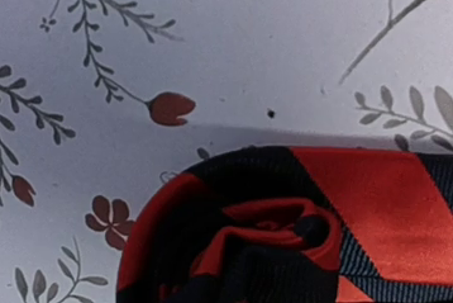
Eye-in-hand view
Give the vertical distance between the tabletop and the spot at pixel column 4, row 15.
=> 0.0 cm
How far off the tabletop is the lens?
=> 10.2 cm
